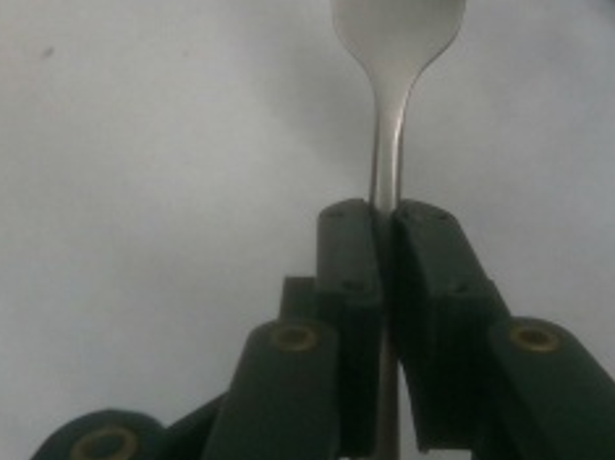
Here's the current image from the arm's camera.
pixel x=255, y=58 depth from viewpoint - 146 mm
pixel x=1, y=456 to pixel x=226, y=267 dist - 75 mm
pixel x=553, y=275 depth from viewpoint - 140 mm
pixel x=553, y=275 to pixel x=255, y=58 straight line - 94 mm
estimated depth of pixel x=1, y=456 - 149 mm
